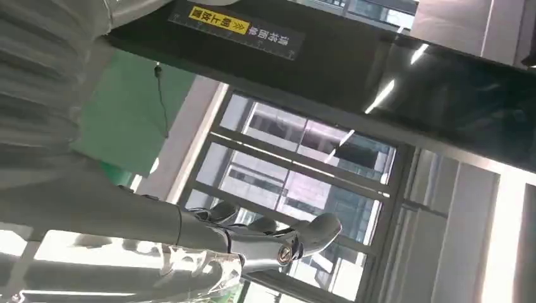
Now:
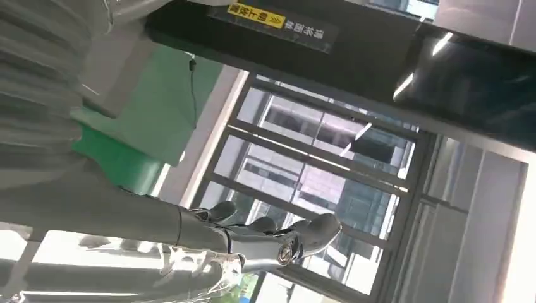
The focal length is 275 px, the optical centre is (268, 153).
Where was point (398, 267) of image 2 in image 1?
[382, 273]
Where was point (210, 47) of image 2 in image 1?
[172, 54]
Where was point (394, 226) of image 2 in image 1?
[377, 232]
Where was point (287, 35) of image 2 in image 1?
[251, 41]
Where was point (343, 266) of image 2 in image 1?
[330, 272]
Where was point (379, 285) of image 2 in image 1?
[363, 291]
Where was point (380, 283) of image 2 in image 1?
[364, 289]
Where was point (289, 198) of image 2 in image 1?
[274, 205]
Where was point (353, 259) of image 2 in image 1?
[340, 264]
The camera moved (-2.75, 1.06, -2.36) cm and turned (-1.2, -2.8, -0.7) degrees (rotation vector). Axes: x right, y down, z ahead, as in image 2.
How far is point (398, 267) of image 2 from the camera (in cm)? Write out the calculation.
Same point in image 1: (382, 273)
Lens distortion: small
Corrected for the turn = (382, 273) rotated by (1.2, 2.8, 0.7) degrees = (395, 270)
Shift in x = 395 - 398 = -3 px, too small to triangulate
Depth ~ 201.8 cm
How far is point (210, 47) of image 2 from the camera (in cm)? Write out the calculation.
Same point in image 1: (172, 54)
Lens distortion: small
Corrected for the turn = (172, 54) rotated by (1.2, 2.8, 0.7) degrees = (187, 48)
Shift in x = 187 - 210 = -23 px
Pixels from centre = 187 - 268 = -81 px
Depth = (focal length * move right - pixels from centre * move ahead) / shift = (275 * (-2.75) - (-81) * (-2.36)) / (-23) = (-756.25 - 191.16) / (-23) = -947.41 / (-23) = 41.2 cm
